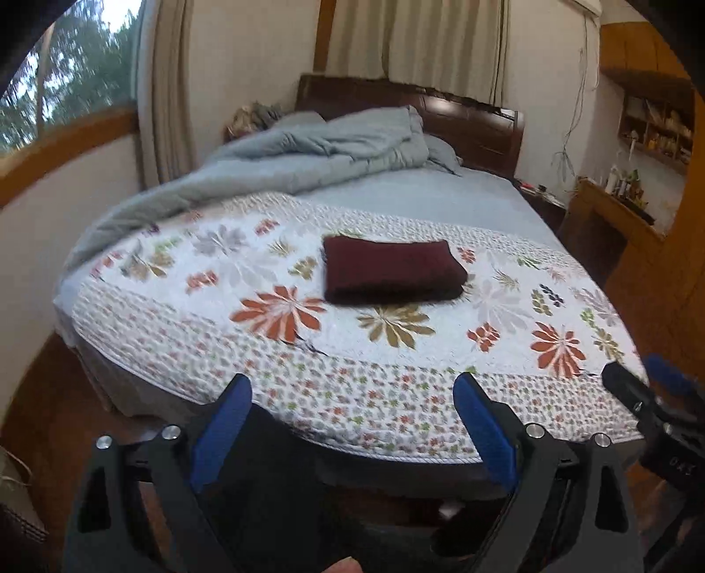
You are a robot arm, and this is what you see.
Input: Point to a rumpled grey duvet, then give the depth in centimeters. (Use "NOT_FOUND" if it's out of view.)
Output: (308, 154), 113.6 cm
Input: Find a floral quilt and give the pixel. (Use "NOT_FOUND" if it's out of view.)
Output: (308, 352)
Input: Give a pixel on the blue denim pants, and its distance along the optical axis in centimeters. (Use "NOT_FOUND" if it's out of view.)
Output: NOT_FOUND
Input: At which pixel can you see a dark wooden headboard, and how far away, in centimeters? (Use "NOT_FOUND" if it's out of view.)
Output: (462, 119), 157.8 cm
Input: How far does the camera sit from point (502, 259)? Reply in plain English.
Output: Close to 72.8 cm.
